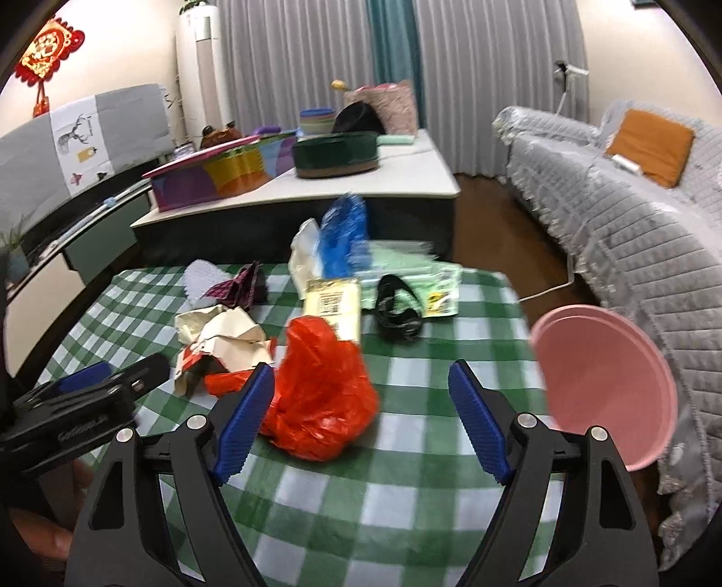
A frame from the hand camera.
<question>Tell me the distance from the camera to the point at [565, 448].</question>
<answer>Around 5.8 cm.</answer>
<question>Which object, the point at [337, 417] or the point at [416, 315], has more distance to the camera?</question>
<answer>The point at [416, 315].</answer>
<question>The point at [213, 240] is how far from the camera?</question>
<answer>Around 38.7 cm.</answer>
